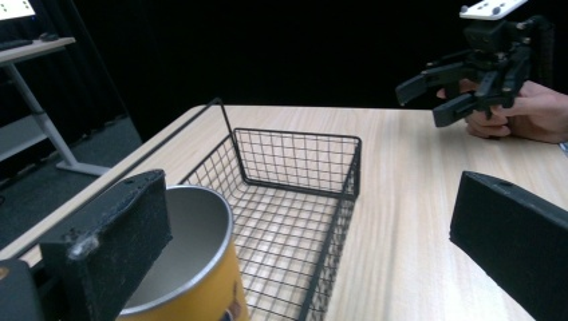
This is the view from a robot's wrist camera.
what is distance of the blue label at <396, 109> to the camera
No blue label in view, so I can't say.
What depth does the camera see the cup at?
5.1 in
